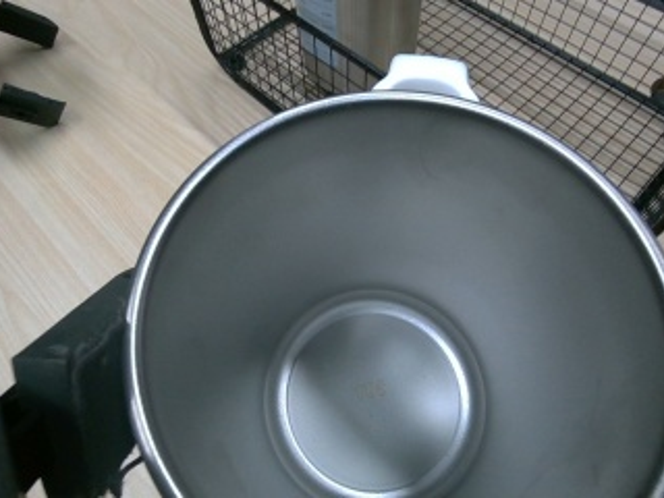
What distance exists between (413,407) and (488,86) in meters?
0.317

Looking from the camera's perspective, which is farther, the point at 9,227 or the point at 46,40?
the point at 46,40

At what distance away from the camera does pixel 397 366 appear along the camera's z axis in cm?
10.9

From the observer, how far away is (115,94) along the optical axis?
0.371 m

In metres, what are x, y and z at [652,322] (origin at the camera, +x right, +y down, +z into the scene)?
(0.050, 0.012, 0.069)

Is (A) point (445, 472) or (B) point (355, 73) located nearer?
(A) point (445, 472)

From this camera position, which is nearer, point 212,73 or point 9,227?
point 9,227

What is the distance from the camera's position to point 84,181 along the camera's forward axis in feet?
1.082

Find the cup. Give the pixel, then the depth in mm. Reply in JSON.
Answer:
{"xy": [401, 301], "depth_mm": 113}

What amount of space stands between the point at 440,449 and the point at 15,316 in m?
0.285

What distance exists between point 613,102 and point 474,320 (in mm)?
327

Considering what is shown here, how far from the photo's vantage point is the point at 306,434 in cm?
10.3

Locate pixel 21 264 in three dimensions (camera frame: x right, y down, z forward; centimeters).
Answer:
(-20.3, 1.0, 29.9)

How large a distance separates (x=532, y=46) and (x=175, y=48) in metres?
0.304

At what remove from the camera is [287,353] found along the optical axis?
0.109 m

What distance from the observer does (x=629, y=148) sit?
12.55 inches

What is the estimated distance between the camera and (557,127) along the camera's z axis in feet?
1.084

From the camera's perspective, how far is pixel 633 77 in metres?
0.355
